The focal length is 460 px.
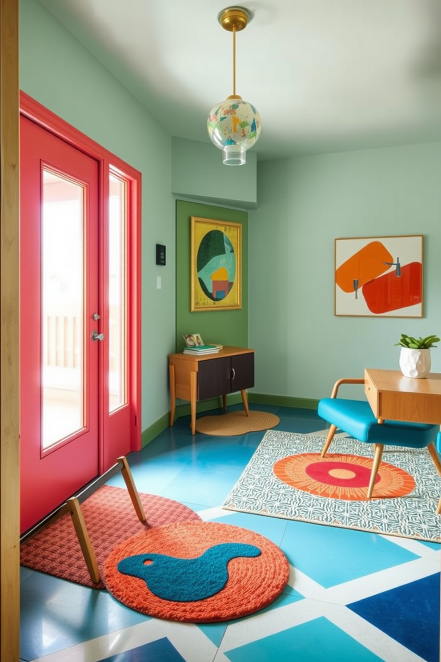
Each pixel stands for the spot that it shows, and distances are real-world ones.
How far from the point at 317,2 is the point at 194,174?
208 centimetres

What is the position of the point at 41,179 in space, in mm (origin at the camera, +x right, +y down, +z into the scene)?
(-902, -761, 2309)

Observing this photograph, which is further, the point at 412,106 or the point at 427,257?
the point at 427,257

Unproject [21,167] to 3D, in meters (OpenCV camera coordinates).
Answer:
(-0.92, -0.75, 2.11)

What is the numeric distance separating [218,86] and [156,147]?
0.82 meters

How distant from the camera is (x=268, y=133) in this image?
13.4ft

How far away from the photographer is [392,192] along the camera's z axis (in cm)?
442

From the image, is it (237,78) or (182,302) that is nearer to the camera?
(237,78)

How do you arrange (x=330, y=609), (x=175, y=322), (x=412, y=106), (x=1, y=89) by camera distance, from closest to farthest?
(x=1, y=89), (x=330, y=609), (x=412, y=106), (x=175, y=322)

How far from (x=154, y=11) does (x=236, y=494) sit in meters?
2.64

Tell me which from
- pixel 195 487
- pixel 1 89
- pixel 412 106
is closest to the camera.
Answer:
pixel 1 89

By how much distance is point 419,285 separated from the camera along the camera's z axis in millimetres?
4355

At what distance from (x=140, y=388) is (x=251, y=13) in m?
2.48

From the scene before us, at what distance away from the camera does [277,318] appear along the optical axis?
193 inches

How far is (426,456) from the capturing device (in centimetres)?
341

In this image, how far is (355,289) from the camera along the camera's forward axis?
455 centimetres

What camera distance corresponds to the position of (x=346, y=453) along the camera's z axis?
3.46m

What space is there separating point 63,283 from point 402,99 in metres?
2.76

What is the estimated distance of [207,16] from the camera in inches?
92.4

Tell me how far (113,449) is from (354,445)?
1884mm

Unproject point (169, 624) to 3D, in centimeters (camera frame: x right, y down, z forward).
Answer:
(-18, 105, 164)

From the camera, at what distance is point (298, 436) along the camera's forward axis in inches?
151
